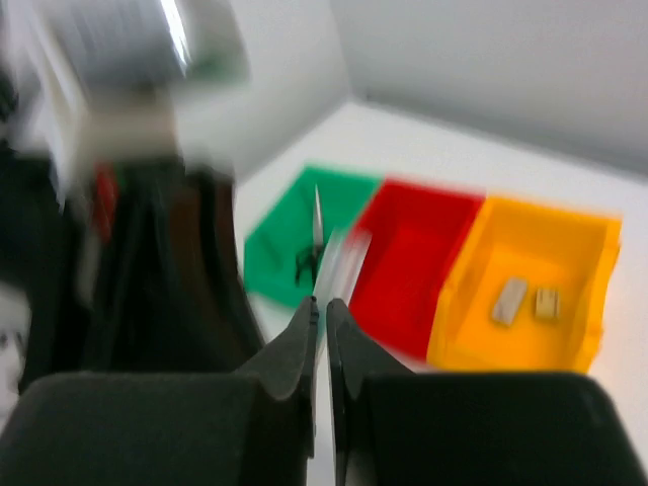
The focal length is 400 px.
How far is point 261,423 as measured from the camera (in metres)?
0.043

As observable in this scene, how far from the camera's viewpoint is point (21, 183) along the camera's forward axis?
14.4 cm

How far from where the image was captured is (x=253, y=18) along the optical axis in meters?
0.681

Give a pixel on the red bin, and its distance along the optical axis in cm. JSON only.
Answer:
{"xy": [420, 253], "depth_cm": 48.3}

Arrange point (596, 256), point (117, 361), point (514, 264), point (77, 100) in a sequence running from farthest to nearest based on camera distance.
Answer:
point (514, 264)
point (596, 256)
point (117, 361)
point (77, 100)

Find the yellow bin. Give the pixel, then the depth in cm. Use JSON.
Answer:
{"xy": [527, 304], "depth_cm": 40.2}

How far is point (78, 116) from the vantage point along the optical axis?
11.4cm

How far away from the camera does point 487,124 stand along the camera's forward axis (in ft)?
2.111

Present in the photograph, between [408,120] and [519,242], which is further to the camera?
[408,120]

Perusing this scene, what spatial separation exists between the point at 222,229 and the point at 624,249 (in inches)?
16.94

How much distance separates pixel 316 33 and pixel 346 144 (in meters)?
0.260

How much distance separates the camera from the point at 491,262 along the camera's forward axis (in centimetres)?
44.3

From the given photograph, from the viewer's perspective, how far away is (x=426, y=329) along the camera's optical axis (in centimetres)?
36.1

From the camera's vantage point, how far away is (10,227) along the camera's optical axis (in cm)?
13.9

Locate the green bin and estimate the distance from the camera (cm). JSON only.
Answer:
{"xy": [278, 238], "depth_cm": 51.5}

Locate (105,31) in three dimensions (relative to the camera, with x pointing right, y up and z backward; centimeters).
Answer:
(-6.0, 5.7, -10.5)

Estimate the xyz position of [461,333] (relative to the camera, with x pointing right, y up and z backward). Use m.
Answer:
(0.133, -0.088, -0.399)

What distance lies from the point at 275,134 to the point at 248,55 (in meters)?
0.160

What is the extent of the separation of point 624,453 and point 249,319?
15.0 centimetres

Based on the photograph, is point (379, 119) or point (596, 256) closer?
point (596, 256)
